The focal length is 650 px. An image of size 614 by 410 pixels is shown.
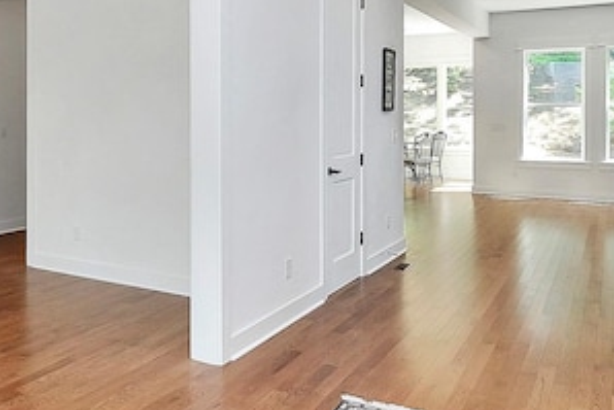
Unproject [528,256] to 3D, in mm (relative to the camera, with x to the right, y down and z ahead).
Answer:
(1940, 421, 6119)

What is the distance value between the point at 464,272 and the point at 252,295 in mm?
2363

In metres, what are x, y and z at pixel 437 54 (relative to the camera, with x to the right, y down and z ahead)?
(2.53, -2.98, 12.75)

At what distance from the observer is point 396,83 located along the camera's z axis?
223 inches

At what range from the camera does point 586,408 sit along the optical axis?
9.93ft

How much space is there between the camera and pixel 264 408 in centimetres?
290

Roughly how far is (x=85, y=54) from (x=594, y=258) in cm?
468

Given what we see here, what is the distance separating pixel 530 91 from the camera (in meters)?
10.2

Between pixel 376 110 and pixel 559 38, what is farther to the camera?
pixel 559 38

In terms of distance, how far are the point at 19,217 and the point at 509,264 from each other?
4.88 meters

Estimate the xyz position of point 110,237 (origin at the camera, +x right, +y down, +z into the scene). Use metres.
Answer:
(-1.52, 0.25, 4.94)

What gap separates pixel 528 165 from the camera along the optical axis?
33.9 feet

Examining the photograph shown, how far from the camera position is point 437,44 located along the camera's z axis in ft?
41.6

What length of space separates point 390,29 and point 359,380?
128 inches

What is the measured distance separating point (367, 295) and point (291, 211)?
3.36ft

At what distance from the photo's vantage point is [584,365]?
11.6 ft

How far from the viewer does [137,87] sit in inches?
185

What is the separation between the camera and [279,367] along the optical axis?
3363mm

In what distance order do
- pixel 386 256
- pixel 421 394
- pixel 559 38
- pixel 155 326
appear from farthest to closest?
1. pixel 559 38
2. pixel 386 256
3. pixel 155 326
4. pixel 421 394

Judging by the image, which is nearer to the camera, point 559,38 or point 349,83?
point 349,83

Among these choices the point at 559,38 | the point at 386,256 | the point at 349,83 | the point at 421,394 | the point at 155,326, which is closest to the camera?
the point at 421,394

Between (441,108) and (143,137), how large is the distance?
30.1 ft

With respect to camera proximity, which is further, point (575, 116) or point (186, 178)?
point (575, 116)
